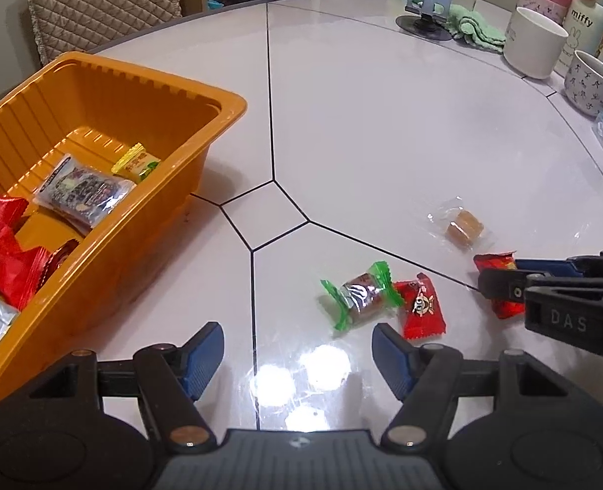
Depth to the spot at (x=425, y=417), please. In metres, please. 0.066 m
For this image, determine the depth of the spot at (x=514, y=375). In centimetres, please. 7.6 cm
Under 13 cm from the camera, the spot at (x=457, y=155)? no
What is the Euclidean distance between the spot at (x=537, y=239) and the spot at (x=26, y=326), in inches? 13.2 in
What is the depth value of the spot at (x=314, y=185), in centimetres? 26.9 cm
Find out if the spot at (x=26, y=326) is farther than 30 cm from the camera no
